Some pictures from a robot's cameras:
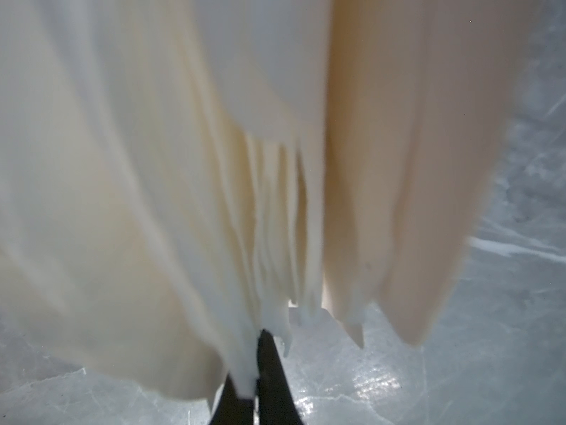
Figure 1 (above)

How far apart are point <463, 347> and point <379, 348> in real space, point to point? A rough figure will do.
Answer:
About 4 centimeters.
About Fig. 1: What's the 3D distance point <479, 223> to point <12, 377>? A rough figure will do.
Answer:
About 29 centimeters.
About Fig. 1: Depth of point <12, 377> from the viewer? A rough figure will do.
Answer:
About 14 centimeters.
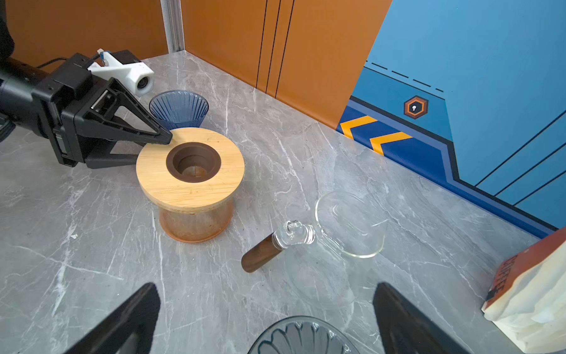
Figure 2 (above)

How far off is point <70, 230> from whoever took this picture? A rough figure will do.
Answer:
About 26 centimeters.
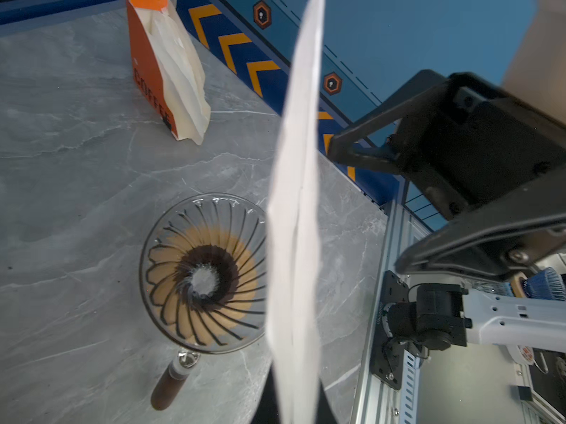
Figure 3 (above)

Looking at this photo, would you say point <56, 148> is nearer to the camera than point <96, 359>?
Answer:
No.
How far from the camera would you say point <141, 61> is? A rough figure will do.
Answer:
About 36 centimeters.
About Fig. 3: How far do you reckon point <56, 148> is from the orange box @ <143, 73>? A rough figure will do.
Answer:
About 15 centimeters.
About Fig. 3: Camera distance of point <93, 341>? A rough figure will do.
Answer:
About 27 centimeters.
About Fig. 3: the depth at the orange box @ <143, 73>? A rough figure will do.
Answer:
About 37 centimeters.
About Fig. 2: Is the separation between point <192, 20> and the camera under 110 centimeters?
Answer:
Yes.
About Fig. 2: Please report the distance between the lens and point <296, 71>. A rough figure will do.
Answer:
About 57 centimeters.
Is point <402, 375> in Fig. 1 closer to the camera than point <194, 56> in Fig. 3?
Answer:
Yes.
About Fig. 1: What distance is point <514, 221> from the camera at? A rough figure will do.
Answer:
About 13 centimeters.
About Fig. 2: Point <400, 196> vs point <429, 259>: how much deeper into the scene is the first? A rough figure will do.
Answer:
About 8 centimeters.
